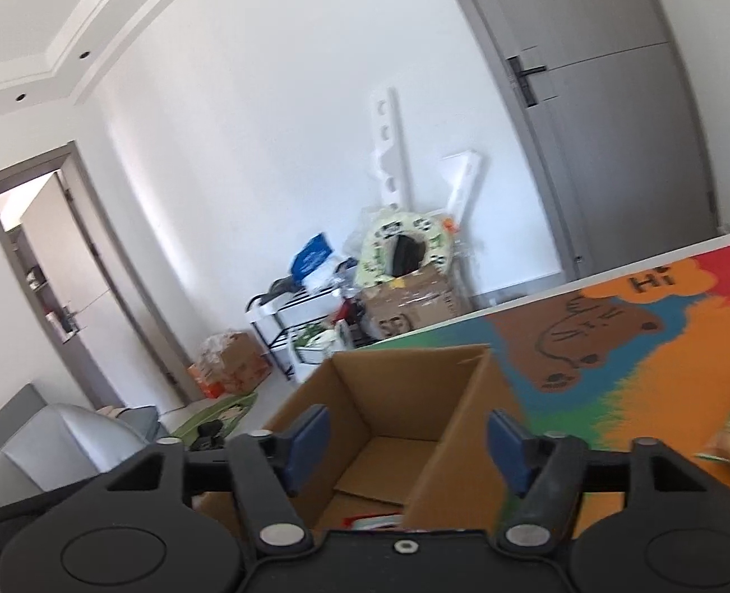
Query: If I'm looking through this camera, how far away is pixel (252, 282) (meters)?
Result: 2.393
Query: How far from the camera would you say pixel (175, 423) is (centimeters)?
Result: 254.3
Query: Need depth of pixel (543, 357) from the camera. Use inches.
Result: 15.1
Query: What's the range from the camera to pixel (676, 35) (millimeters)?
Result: 1124
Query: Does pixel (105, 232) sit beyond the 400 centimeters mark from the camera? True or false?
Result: False
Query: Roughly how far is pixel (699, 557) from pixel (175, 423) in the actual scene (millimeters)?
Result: 2952
